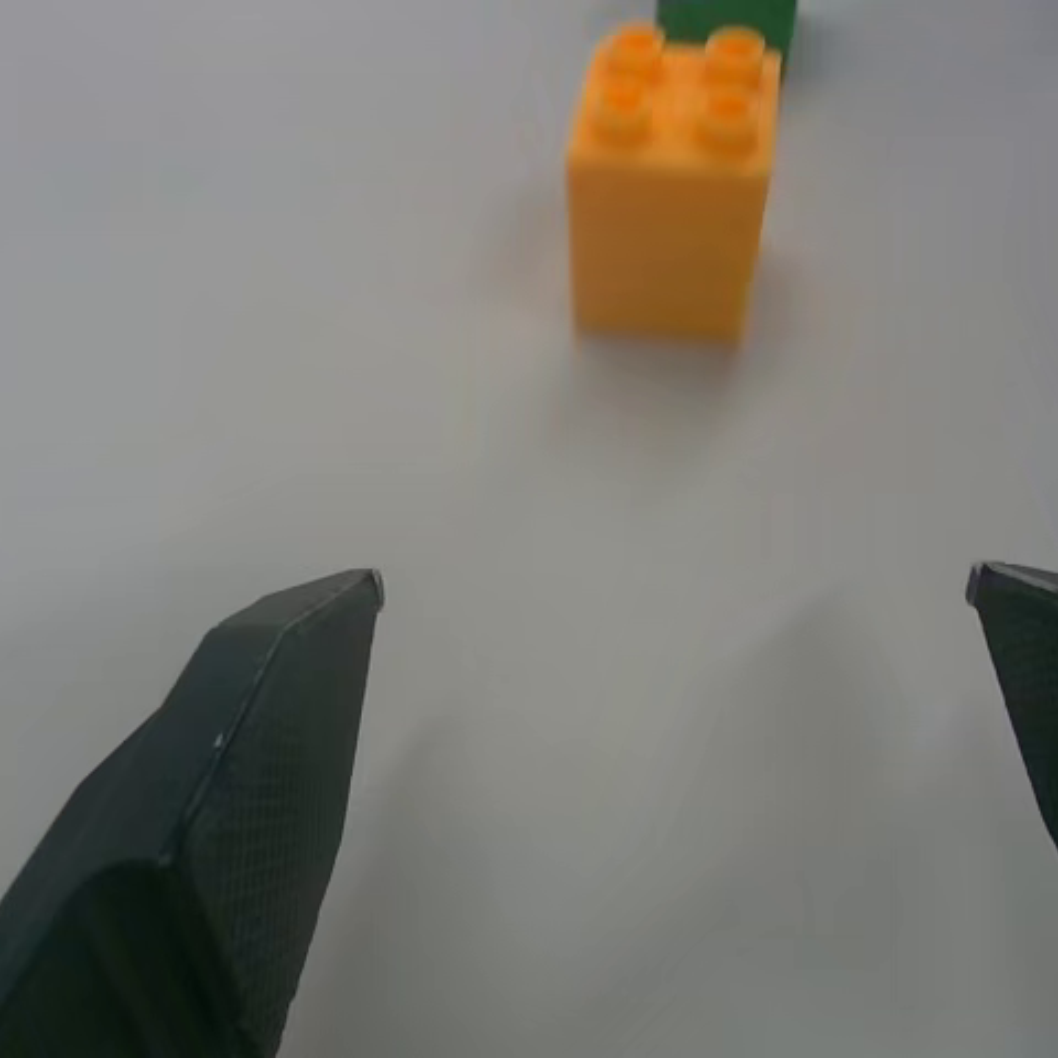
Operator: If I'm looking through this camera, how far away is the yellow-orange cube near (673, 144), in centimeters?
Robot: 13.3
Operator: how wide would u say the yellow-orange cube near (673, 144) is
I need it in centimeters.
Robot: 3.1
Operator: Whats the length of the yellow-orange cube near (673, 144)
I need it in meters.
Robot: 0.048
